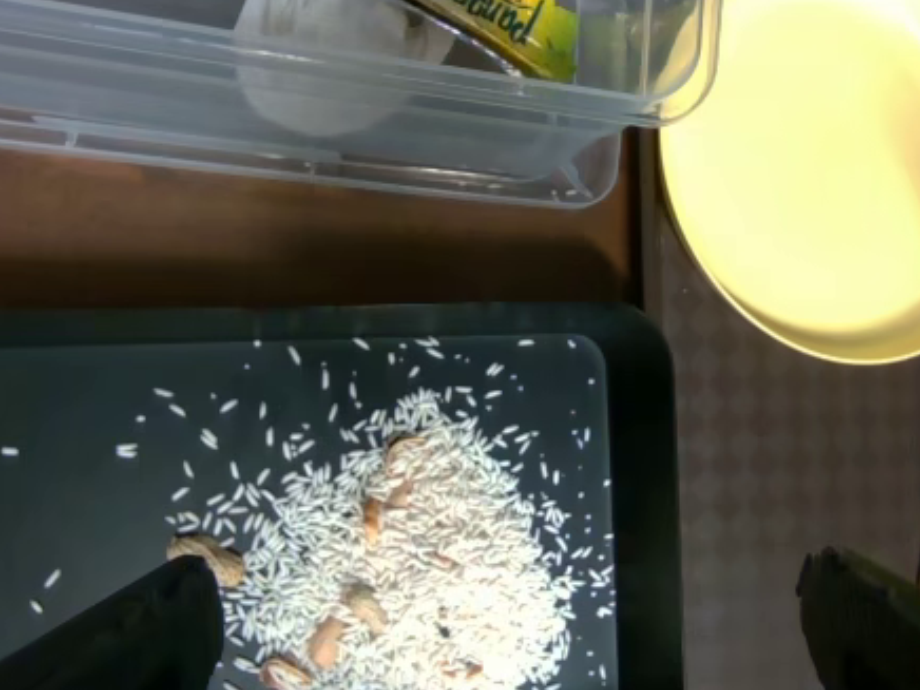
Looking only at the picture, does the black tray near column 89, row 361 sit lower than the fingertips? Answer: no
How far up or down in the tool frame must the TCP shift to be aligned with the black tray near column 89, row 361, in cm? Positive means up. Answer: -3.8
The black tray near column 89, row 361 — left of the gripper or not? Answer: yes
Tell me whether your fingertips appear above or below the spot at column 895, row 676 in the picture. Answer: above
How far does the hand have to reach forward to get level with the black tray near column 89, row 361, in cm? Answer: 14.2
